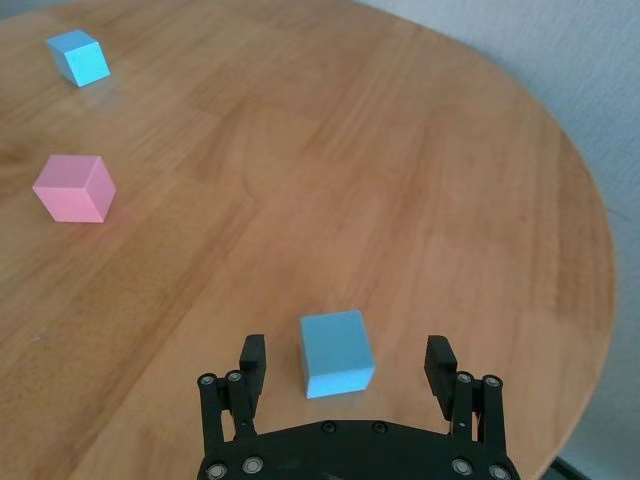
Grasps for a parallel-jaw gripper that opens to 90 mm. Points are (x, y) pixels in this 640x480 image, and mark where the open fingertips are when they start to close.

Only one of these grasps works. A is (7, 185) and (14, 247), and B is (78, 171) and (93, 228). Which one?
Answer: B

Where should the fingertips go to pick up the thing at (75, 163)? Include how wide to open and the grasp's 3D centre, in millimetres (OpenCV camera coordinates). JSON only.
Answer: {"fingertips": [[37, 203], [125, 199]], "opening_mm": 54, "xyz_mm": [-154, -26, 253]}

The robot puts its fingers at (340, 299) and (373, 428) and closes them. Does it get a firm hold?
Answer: Yes

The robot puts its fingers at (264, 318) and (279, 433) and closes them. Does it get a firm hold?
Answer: No

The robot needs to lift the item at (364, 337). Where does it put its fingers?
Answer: [[279, 369], [382, 353]]

